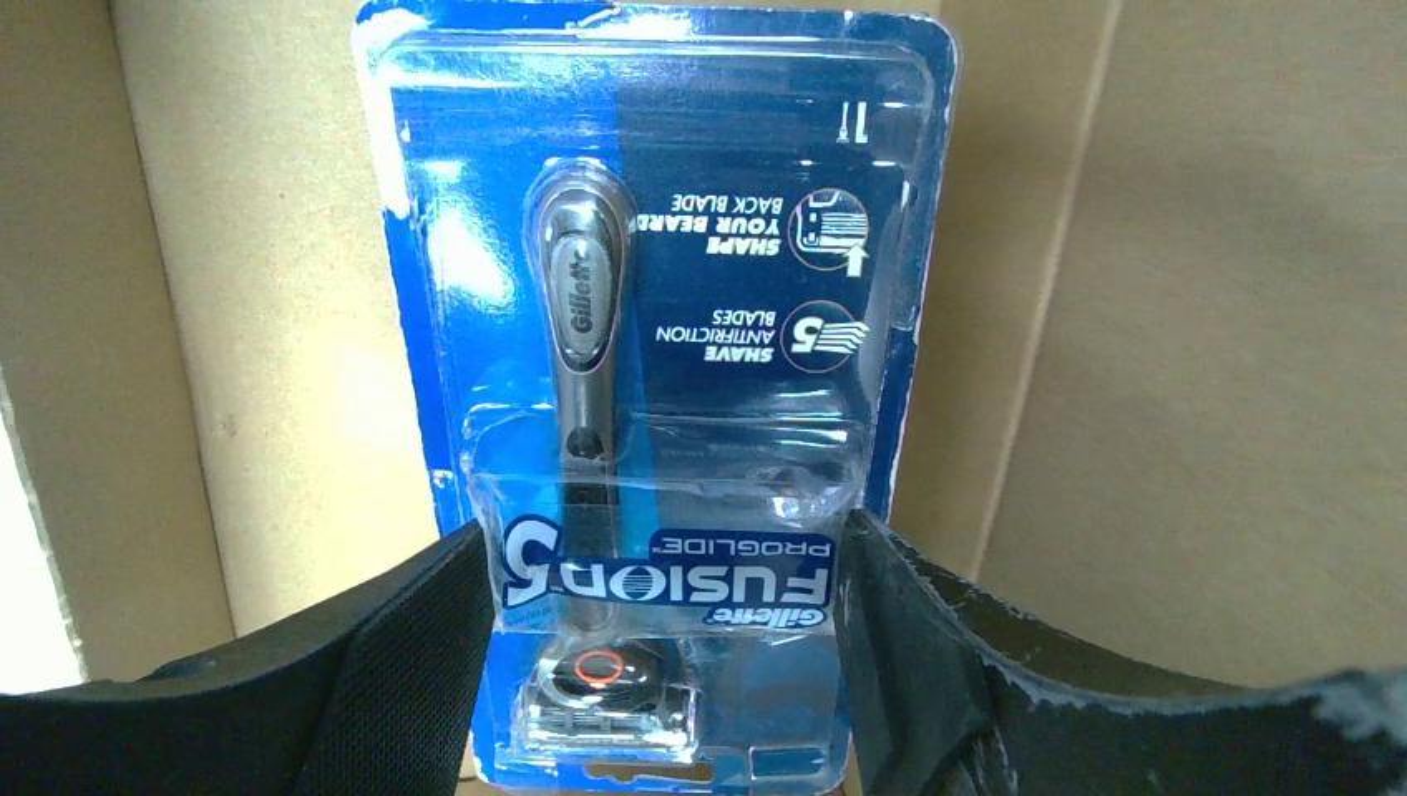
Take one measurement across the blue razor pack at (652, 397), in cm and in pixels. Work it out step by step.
Physical size: about 8.6 cm
Edges: (415, 393), (906, 402)
Size in the image = sqrt((906 - 415)^2 + (402 - 393)^2) = 491 px
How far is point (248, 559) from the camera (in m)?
0.19
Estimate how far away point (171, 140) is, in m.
0.16
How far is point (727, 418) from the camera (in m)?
0.13
